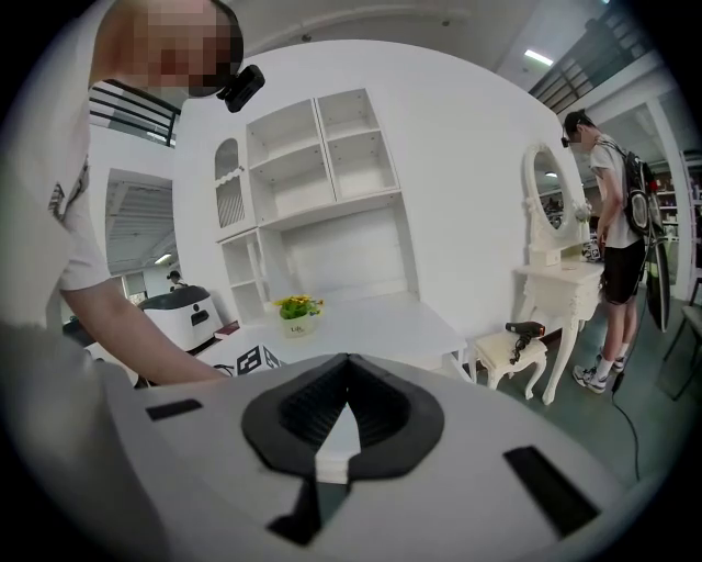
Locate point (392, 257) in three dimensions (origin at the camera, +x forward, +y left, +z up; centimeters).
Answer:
(95.2, -24.5, 10.1)

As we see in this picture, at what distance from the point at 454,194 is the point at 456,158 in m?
0.238

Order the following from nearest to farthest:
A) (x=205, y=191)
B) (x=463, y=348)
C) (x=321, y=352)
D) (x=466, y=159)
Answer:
(x=463, y=348), (x=321, y=352), (x=466, y=159), (x=205, y=191)

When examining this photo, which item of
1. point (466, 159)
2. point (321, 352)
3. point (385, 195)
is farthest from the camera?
point (466, 159)

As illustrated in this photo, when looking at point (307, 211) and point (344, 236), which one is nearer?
point (307, 211)

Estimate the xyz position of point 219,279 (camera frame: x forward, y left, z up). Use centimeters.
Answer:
(117.4, 108.9, -4.0)

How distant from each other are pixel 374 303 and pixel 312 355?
46.5 centimetres

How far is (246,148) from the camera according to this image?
66.2 centimetres

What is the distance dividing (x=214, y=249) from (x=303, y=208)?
0.884m

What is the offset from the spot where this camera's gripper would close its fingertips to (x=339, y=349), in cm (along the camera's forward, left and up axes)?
(38.3, 2.7, -18.1)

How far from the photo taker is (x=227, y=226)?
73.8 centimetres

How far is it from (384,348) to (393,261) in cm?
60.1

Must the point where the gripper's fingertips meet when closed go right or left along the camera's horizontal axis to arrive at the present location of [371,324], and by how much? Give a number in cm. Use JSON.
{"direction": "right", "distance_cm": 8.9}

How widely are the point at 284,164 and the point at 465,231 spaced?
1.082 meters

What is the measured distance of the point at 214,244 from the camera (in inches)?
44.25

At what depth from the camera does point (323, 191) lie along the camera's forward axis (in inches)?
35.52

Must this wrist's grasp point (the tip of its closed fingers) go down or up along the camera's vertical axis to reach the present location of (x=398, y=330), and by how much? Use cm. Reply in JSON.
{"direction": "down", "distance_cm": 13.7}

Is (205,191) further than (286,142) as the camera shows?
Yes

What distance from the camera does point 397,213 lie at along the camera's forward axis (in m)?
0.828

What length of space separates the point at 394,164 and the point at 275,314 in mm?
1042

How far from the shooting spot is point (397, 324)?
0.581 m

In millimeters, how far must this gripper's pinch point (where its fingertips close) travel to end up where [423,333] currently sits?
460

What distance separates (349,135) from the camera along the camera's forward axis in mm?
636

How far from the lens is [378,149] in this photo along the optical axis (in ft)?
2.467

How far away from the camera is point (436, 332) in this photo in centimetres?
46.4

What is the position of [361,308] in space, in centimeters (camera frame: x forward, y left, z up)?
(81.9, -5.5, -17.3)

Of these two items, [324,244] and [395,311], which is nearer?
[395,311]
